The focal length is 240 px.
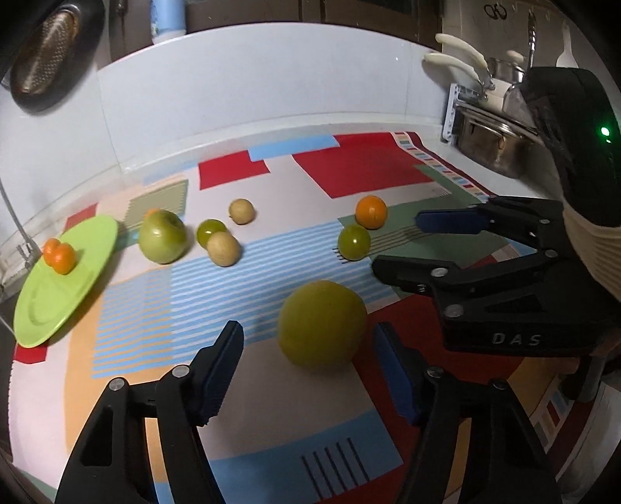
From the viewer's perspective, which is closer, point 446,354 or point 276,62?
point 446,354

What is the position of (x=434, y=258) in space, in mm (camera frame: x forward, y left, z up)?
(199, -117, 5)

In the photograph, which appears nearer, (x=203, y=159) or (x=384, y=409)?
(x=384, y=409)

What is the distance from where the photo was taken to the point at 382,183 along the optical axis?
0.295 metres

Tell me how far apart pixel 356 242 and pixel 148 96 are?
1.270 ft

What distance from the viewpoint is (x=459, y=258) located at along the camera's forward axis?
0.197 m

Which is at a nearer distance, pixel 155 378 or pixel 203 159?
pixel 155 378

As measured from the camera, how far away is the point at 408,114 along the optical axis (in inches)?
17.06

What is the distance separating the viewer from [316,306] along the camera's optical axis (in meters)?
0.113

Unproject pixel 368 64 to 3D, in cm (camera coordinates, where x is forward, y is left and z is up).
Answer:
(33.0, -11.8, 38.4)

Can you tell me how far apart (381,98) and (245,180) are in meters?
0.339

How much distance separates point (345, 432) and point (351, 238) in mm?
137

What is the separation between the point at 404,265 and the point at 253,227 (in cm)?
16.0

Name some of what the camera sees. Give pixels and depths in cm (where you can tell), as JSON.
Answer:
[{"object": "large yellow-green fruit", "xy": [321, 324], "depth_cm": 10.9}, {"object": "green apple", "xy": [163, 241], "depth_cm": 17.8}, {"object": "green plate", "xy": [62, 277]}, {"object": "small green fruit", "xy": [210, 231], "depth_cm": 19.8}]

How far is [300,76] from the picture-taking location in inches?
12.56

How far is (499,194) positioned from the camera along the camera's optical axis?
305mm

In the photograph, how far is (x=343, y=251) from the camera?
0.189 metres

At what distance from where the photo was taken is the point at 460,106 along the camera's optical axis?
1.250ft
